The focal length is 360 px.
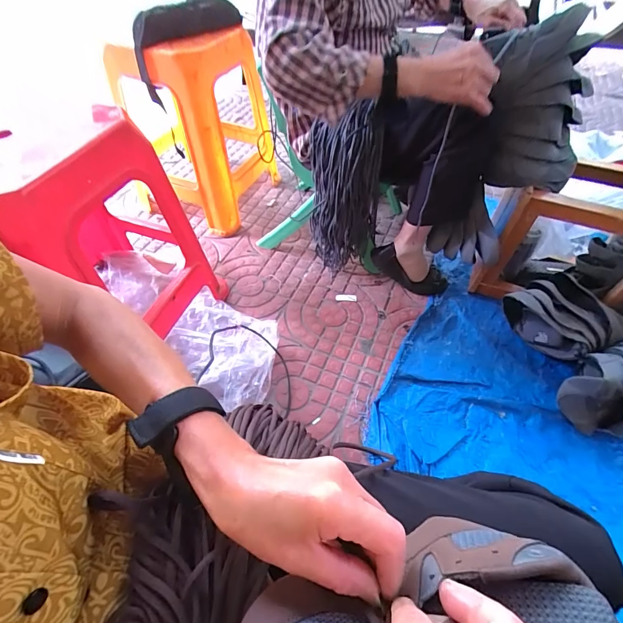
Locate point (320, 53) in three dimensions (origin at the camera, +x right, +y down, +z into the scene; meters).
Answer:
(0.012, -0.353, 0.495)

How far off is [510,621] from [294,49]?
0.60 meters

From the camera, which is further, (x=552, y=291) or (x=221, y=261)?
(x=221, y=261)

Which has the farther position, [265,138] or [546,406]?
[265,138]

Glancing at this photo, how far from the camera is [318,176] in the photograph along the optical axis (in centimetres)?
78.2

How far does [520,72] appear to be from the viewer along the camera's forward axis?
0.63 meters

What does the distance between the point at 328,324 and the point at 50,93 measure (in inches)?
34.87

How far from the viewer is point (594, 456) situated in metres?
0.71

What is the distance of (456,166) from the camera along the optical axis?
0.71 meters

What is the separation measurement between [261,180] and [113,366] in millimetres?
1040

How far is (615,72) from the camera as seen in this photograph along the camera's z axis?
180.9 cm

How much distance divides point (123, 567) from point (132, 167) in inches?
21.77

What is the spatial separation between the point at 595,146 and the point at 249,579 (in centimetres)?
162.9

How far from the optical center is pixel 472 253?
85.3 cm

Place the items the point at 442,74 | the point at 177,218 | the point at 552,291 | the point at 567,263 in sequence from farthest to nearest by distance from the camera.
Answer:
the point at 567,263 > the point at 552,291 > the point at 177,218 > the point at 442,74

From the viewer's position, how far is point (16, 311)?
237 millimetres

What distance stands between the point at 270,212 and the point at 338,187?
420 millimetres

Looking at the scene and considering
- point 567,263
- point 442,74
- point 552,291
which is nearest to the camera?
point 442,74

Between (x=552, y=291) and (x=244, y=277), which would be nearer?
(x=552, y=291)

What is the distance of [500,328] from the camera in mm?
903

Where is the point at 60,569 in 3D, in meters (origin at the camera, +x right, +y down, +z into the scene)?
(-0.144, 0.148, 0.207)

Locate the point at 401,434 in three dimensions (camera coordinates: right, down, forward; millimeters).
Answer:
(185, 253, 740)

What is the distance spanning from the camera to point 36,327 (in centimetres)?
25.3
